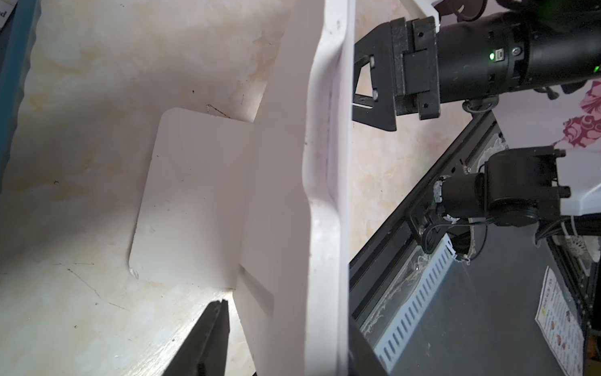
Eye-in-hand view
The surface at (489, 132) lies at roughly 63cm from the camera.
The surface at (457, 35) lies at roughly 20cm from the camera.
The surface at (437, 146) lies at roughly 51cm from the camera.
